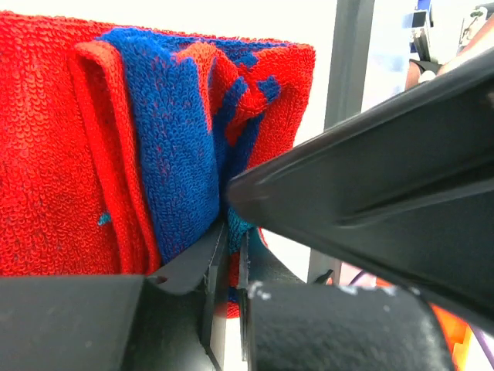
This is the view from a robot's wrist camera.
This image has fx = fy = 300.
Can you confirm the towel near (131, 125) lies to the right of the end effector? Yes or no? -> No
